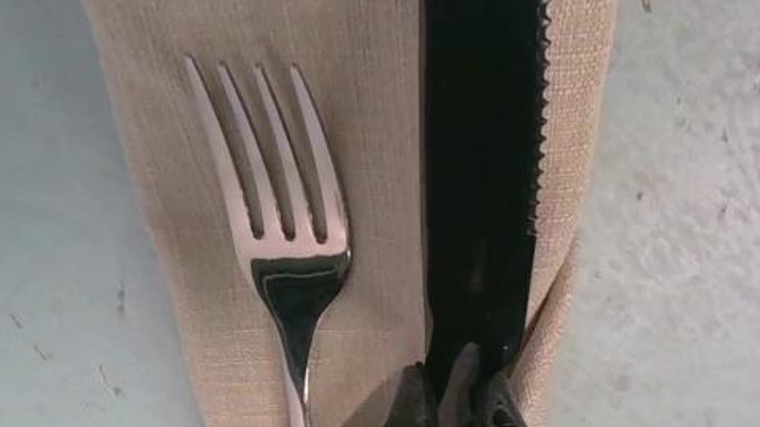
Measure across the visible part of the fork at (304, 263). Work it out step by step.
Real size ≈ 2.4 cm
Edges: (249, 277), (349, 252)
Size in the image = √((349 − 249)² + (277 − 252)²) = 103 px
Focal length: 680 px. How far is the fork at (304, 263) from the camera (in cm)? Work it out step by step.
Distance = focal length × real size ÷ size in the image = 680 × 2.4 ÷ 103 = 15.8 cm
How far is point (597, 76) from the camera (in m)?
0.139
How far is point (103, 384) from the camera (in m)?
0.200
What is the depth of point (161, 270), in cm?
17.7
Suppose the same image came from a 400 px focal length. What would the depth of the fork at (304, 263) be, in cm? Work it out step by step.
Distance = focal length × real size ÷ size in the image = 400 × 2.4 ÷ 103 = 9.3 cm
